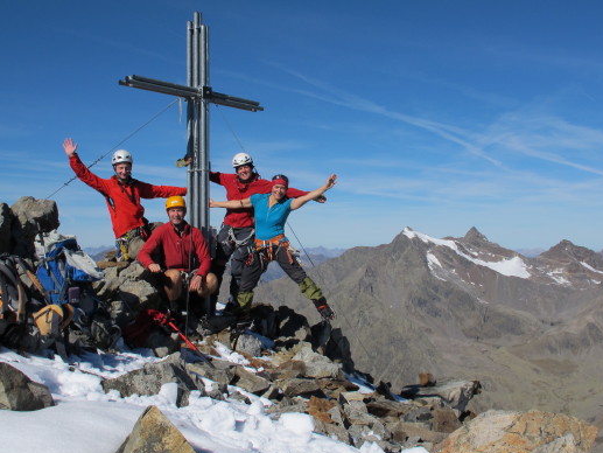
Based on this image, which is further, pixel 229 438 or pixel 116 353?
pixel 116 353

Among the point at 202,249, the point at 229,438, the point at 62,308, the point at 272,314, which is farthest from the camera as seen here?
the point at 272,314

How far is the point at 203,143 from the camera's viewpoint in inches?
676

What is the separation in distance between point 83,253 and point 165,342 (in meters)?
2.79

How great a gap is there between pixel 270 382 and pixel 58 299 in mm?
4764

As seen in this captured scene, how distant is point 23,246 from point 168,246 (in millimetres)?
3754

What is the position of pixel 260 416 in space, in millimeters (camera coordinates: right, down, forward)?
(-670, 3115, 9640)

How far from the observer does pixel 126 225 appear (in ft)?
52.9

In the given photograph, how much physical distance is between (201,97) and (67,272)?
23.2 feet

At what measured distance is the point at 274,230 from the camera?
15490 millimetres

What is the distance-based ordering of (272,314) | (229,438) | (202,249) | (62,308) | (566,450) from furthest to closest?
(272,314) → (202,249) → (62,308) → (229,438) → (566,450)

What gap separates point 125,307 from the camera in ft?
45.2

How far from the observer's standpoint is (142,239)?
1623 centimetres

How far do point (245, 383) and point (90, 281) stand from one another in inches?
166

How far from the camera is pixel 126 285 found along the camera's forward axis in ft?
47.1

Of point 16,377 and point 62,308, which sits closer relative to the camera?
point 16,377

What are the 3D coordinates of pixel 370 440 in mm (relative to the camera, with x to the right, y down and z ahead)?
(1206, 3741, 10218)

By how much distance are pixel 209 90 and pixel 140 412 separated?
11.2 m

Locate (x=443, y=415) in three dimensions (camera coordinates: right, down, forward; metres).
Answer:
(3.06, 4.05, 12.50)

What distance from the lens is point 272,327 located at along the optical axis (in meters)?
18.4

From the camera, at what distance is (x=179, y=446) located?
6839mm

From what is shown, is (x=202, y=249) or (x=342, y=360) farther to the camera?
(x=342, y=360)

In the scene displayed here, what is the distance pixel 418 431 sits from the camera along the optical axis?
1129 centimetres
